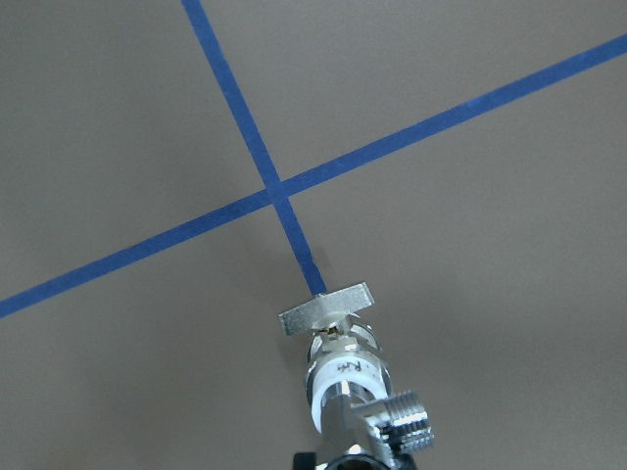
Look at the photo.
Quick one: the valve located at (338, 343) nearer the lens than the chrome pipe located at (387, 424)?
No
